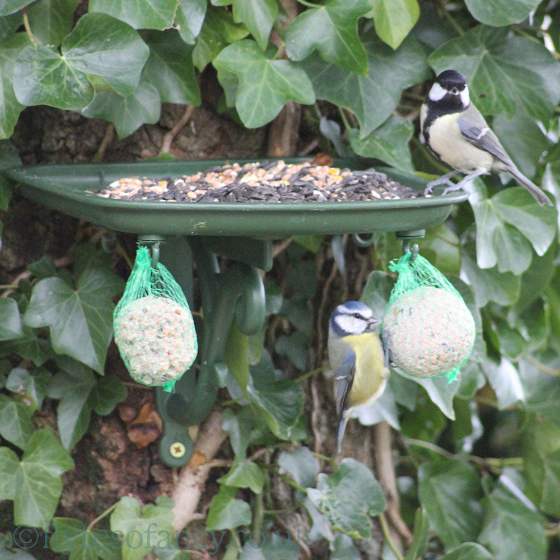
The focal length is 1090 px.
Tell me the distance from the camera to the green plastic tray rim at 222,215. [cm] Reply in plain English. Looks like 80.0 centimeters.
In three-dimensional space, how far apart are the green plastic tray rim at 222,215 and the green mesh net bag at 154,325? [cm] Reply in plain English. Straight line: 9.9 centimeters.
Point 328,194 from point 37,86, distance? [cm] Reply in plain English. Approximately 25.3 centimeters.
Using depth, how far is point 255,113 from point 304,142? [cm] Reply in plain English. About 16.8 centimeters apart.
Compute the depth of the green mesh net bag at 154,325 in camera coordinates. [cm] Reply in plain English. About 82.0 centimeters from the camera.
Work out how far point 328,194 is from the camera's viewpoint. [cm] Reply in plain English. It's about 90.1 centimeters away.
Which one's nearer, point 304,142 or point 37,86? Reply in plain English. That would be point 37,86.
